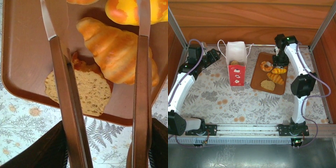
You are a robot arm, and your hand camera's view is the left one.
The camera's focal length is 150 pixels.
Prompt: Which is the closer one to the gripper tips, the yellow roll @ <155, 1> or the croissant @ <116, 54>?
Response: The croissant

